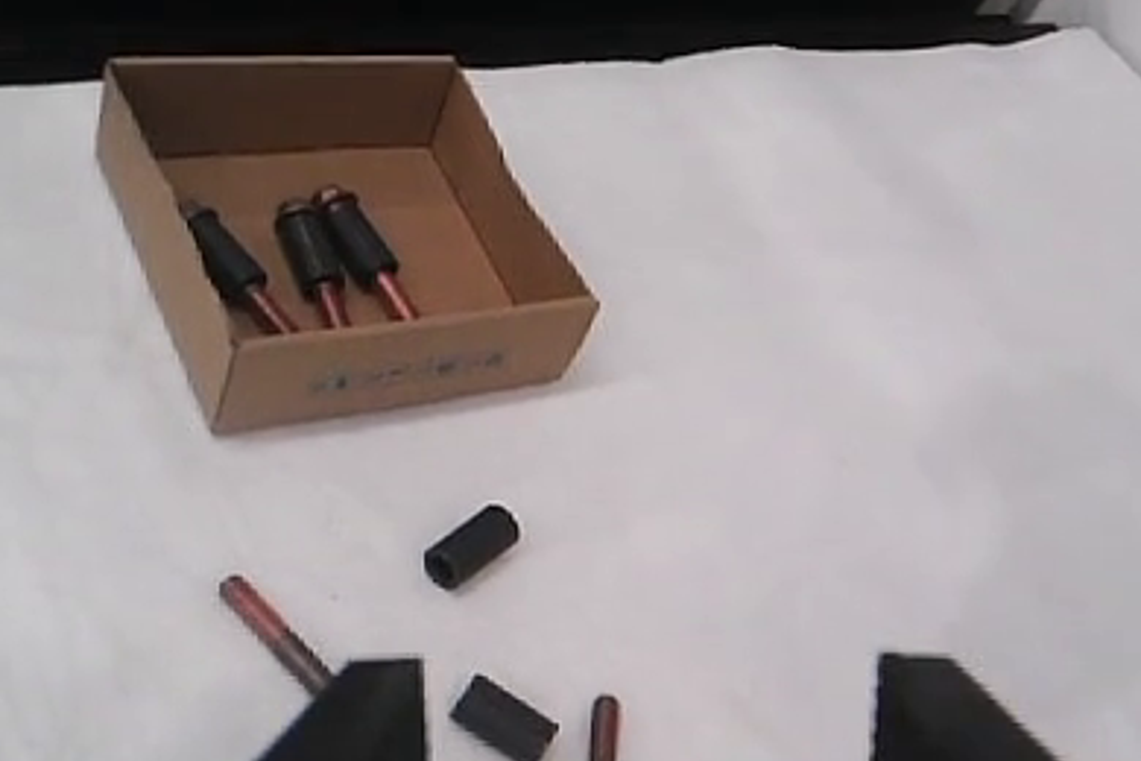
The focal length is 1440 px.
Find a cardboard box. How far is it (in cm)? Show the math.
Pixel: (238, 136)
Opposite edges: (140, 251), (521, 192)
Size in the image = sqrt((521 - 140)^2 + (251 - 192)^2) = 386 px
Real size ≈ 16.0 cm
Distance from the camera = focal length * real size / size in the image = 1440 * 16.0 / 386 = 59.7 cm
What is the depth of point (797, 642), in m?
0.57
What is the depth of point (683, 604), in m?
0.56
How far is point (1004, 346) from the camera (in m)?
0.75
